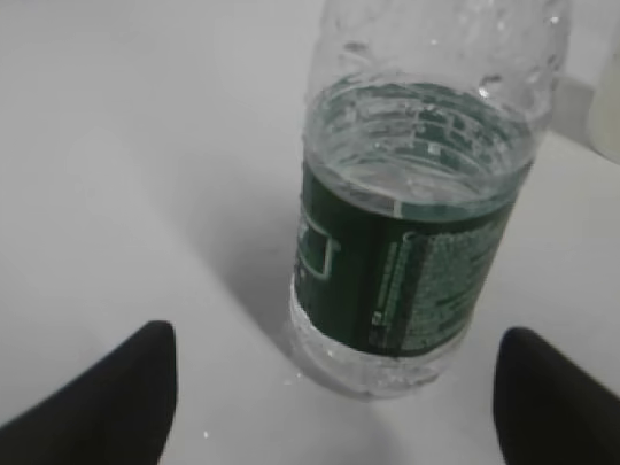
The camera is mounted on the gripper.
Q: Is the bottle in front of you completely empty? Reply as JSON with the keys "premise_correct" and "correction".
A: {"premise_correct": false, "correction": "The bottle is not empty; it has clear liquid in it."}
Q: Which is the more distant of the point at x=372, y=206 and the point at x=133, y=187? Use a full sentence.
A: Of the point at x=372, y=206 and the point at x=133, y=187, the more remote from the camera is the point at x=133, y=187.
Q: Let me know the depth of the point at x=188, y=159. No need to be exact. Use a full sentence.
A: The estimated depth of the point at x=188, y=159 from the camera is 270 millimetres.
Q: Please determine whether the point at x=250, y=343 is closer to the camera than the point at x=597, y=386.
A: No
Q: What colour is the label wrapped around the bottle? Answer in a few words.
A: Dark green
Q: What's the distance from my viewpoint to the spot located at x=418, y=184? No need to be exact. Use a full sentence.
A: The spot located at x=418, y=184 lies at roughly 128 millimetres from the camera.
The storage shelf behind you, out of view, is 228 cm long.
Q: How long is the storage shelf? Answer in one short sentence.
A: The storage shelf is 228 cm long.
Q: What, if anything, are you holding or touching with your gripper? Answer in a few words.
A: Nothing
